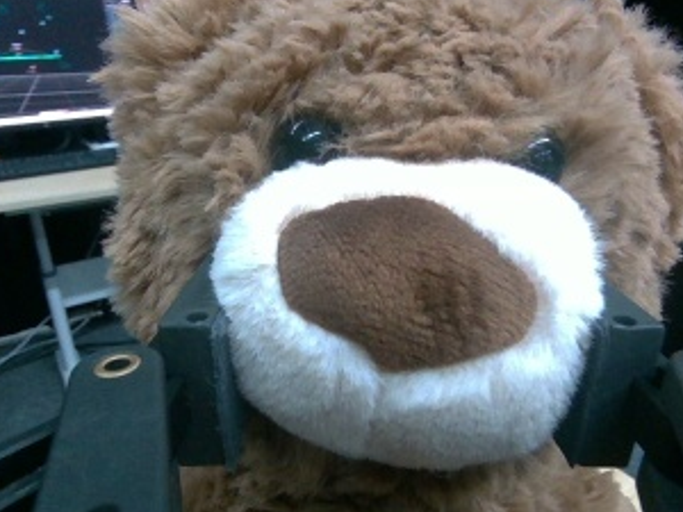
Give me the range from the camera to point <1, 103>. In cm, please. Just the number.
127.4
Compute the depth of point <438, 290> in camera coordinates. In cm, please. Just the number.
7.6
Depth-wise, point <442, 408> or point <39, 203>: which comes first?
point <442, 408>
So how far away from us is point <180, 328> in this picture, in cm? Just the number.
7.7
